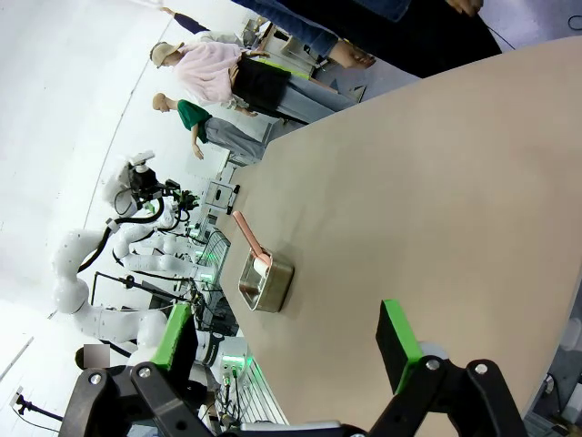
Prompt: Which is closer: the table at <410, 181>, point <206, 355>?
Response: The table at <410, 181>, by the look of it.

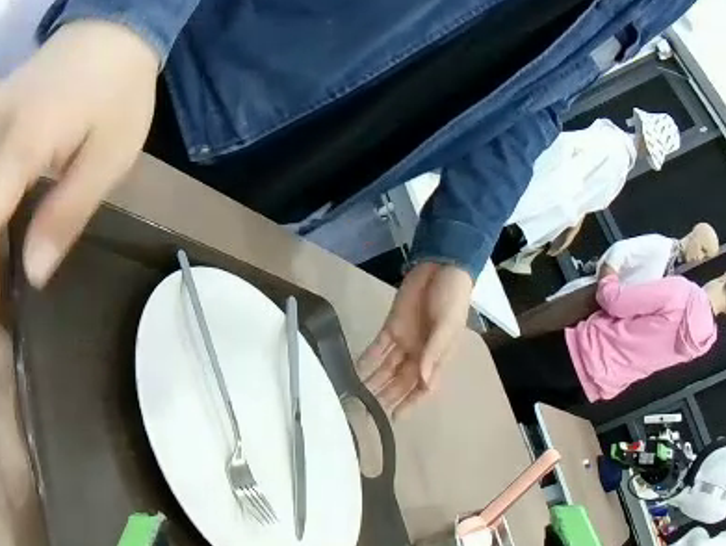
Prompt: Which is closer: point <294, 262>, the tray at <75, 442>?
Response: The tray at <75, 442>, by the look of it.

